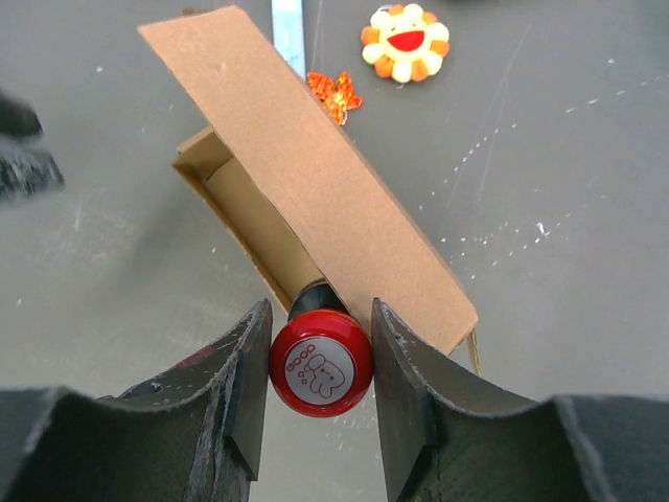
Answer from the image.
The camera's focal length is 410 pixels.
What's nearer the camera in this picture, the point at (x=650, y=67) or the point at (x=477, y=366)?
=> The point at (x=477, y=366)
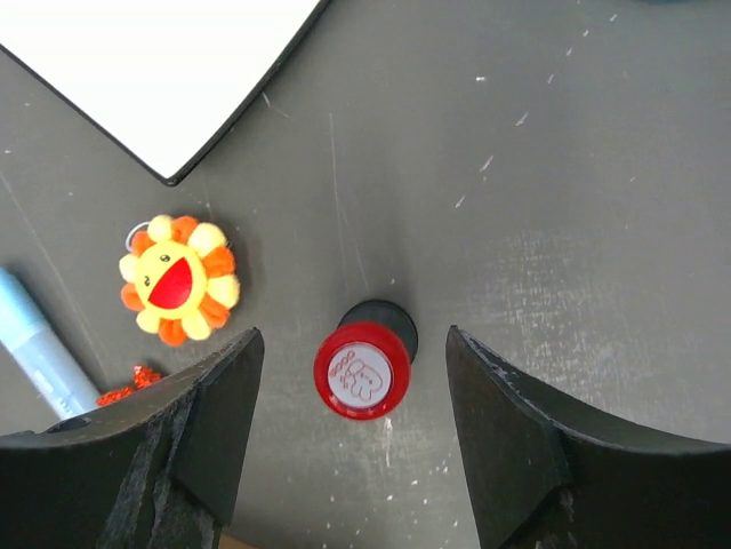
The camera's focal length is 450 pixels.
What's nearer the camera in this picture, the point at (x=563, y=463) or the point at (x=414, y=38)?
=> The point at (x=563, y=463)
